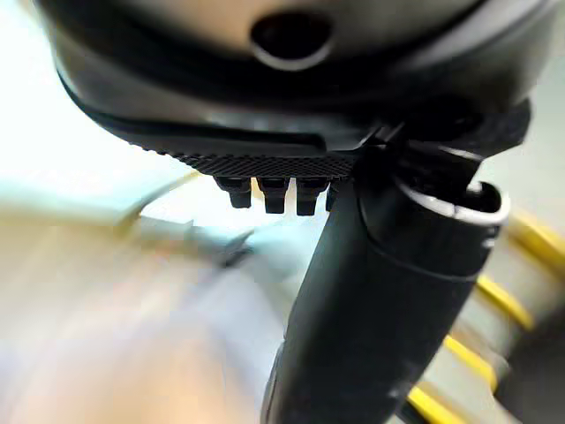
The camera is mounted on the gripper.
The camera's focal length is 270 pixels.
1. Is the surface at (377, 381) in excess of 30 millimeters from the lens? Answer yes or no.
Yes.
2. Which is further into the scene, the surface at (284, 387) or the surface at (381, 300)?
The surface at (284, 387).
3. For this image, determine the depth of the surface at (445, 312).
Approximately 69 millimeters.
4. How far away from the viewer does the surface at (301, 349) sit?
Approximately 91 millimeters.
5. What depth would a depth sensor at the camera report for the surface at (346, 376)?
Approximately 85 millimeters.
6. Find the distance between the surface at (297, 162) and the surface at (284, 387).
Approximately 82 millimeters.
